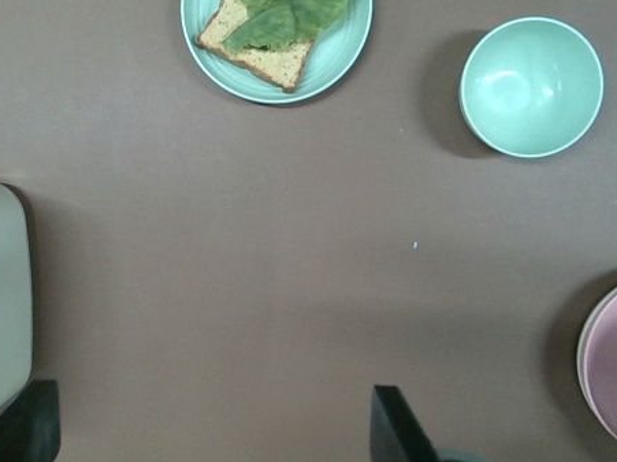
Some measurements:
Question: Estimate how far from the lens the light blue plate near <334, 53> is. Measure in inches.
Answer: Approximately 22.2 in

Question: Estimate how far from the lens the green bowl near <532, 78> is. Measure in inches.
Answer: Approximately 21.6 in

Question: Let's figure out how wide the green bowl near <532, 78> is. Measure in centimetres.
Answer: Approximately 13.6 cm

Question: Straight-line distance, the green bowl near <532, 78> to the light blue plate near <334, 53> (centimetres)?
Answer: Approximately 20.8 cm

